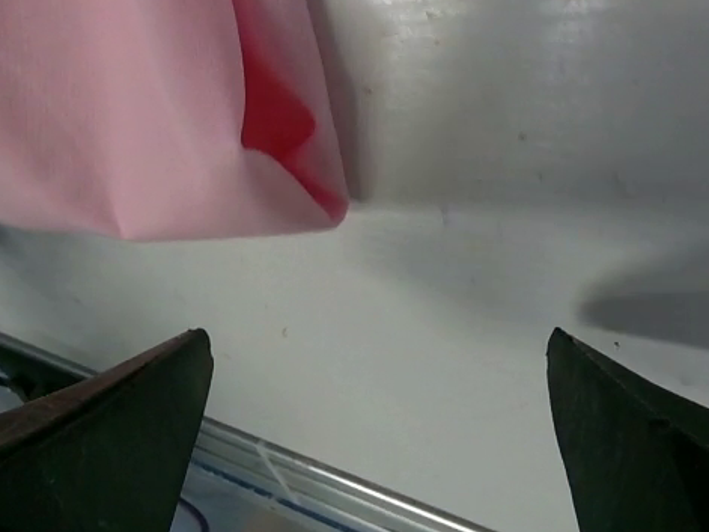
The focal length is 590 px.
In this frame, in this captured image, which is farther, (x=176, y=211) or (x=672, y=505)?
(x=176, y=211)

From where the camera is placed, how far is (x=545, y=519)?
230mm

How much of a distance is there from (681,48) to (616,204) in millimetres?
35

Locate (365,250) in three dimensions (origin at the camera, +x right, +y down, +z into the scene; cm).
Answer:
(0.3, -0.4, 17.7)

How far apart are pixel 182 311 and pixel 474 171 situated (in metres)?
0.180

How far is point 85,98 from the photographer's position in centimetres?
16.2

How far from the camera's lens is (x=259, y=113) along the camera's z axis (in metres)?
0.133

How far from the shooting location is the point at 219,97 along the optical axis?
12.5 cm

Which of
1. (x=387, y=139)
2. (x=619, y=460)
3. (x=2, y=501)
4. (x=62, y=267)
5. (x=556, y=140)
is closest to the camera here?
(x=2, y=501)

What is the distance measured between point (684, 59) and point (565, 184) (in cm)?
3.5

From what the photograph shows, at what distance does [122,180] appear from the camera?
0.566ft

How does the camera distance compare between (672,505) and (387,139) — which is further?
(387,139)

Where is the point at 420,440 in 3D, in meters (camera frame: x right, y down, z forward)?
(0.027, 0.072, 0.241)

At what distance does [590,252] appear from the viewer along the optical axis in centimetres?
13.4

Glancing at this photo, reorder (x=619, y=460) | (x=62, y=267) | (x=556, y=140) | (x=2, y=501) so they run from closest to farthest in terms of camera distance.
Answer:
(x=2, y=501) → (x=619, y=460) → (x=556, y=140) → (x=62, y=267)

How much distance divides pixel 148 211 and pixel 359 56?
3.02 inches

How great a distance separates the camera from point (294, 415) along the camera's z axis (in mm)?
290

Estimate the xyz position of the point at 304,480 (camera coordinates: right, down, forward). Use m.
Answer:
(-0.029, 0.125, 0.346)

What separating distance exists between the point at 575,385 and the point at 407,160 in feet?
0.215

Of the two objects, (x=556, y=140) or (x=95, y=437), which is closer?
(x=95, y=437)

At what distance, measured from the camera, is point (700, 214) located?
0.372 ft

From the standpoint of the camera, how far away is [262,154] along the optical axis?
0.134 m

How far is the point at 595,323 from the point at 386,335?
7.5 cm
